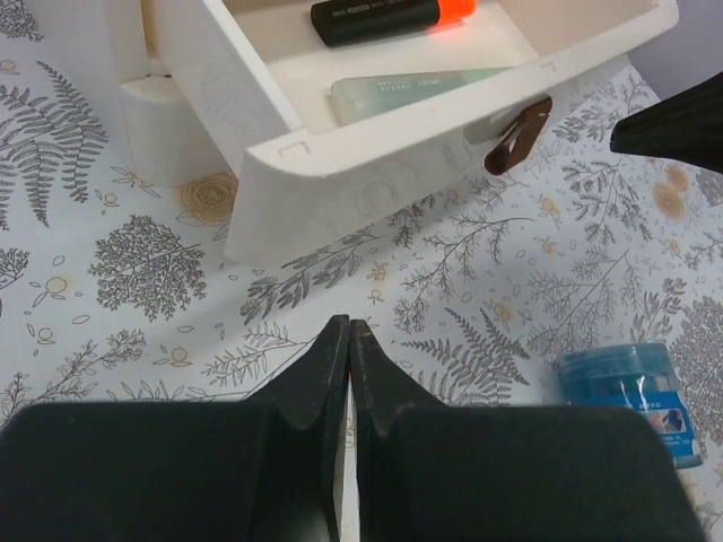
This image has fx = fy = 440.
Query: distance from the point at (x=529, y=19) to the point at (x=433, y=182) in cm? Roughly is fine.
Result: 17 centimetres
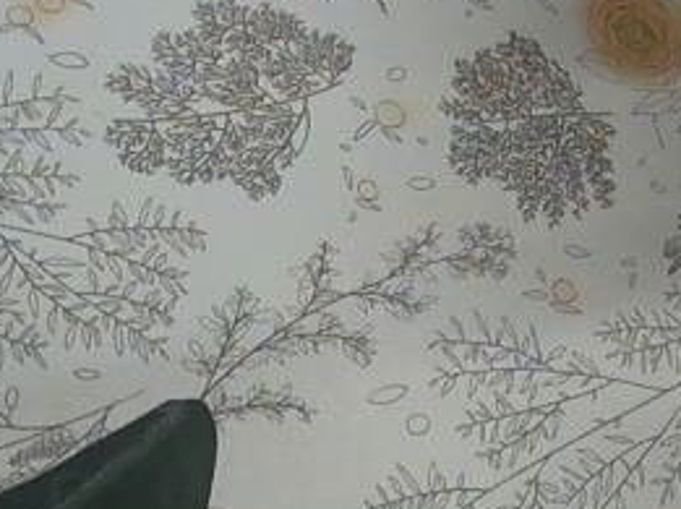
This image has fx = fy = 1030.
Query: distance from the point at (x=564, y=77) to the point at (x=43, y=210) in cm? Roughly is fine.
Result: 16 centimetres
